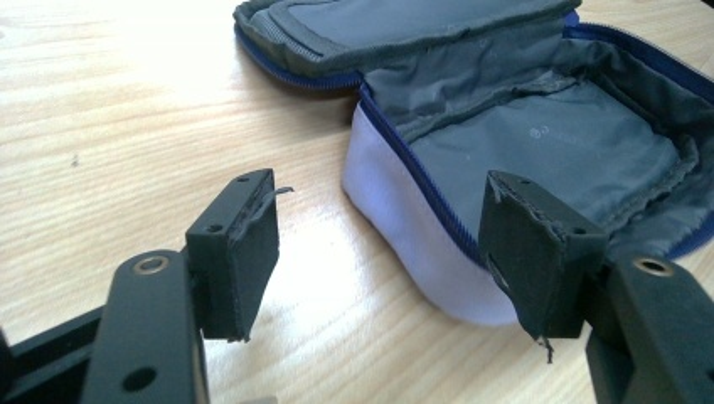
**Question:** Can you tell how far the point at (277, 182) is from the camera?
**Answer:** 16.5 centimeters.

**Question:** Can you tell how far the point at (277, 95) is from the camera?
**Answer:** 19.4 centimeters.

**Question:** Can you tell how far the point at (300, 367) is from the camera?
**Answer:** 12.7 centimeters.

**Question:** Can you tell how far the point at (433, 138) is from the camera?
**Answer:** 18.7 centimeters.

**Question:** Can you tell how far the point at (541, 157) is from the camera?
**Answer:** 20.3 centimeters.

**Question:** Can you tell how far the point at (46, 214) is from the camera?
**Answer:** 13.6 centimeters.

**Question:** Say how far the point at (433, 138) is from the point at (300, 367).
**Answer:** 12.4 centimeters.

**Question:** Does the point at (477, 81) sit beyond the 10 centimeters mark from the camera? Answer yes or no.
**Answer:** Yes.

